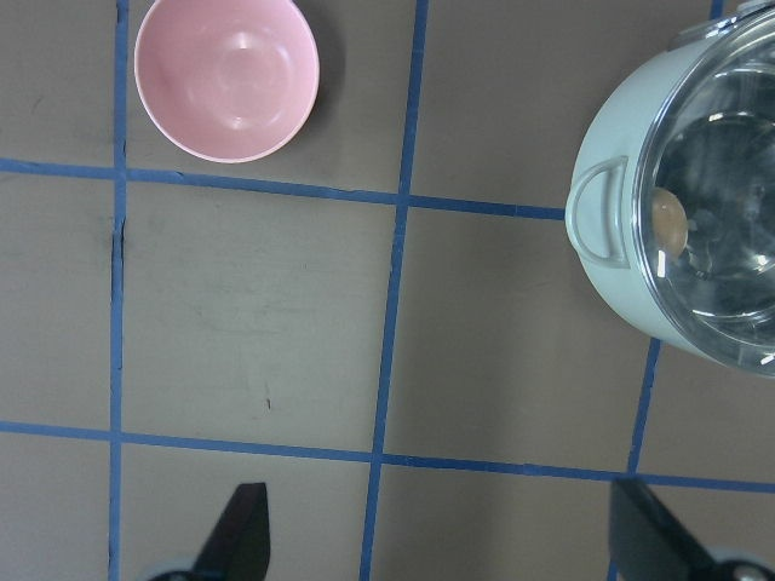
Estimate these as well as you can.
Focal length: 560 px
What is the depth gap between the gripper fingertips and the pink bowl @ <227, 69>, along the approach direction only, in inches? About 12.4 inches along the axis.
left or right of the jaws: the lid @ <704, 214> Pretty sure it's right.
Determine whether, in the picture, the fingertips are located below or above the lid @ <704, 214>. In the picture, the fingertips are below the lid @ <704, 214>.
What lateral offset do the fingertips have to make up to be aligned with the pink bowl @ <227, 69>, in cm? Around 14.5 centimetres left.
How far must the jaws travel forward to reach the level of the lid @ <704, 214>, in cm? 29.7 centimetres in the pointing direction.
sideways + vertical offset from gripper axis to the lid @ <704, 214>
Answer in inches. Shift 9.4 inches right and 3.5 inches up.
